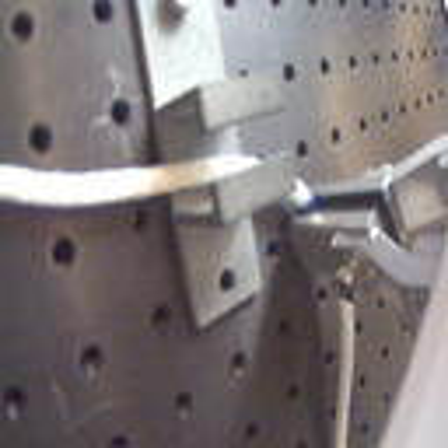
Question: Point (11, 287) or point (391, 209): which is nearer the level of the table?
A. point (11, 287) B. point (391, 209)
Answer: A

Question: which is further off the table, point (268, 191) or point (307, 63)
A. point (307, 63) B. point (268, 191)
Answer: B

